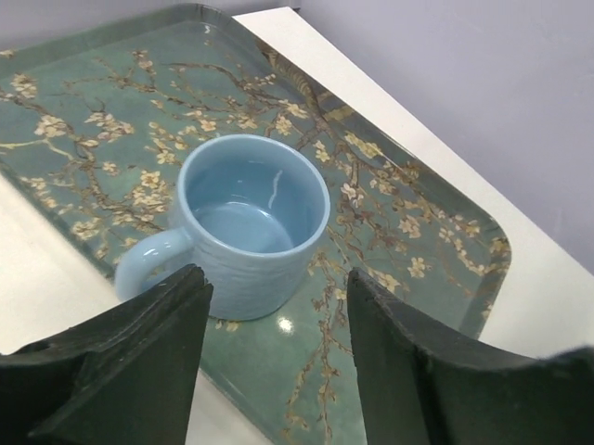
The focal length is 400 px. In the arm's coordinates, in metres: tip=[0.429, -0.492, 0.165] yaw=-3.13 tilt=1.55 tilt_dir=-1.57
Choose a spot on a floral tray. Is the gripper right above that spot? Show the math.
Floral tray: pixel (29, 121)
Spot straight below the gripper: (216, 380)
Offset right in the image ≈ -0.175 m
Offset up in the image ≈ 0.181 m
Image right, in the arm's axes = (cos(yaw), sin(yaw)) = (cos(-3.13), sin(-3.13)) = (-1.000, -0.012)
Image up, in the arm's axes = (-sin(yaw), cos(yaw)) = (0.012, -1.000)
Move = offset right × image right + offset up × image up = -0.175 × (-1.000, -0.012) + 0.181 × (0.012, -1.000) = (0.177, -0.179) m
Goal = tip + move = (0.429, -0.492) + (0.177, -0.179) = (0.606, -0.671) m
Length of the move = √(0.177² + (-0.179)²) = 0.252 m
Lined up (within 0.02 m)? 0.252 ≥ 0.02, so no
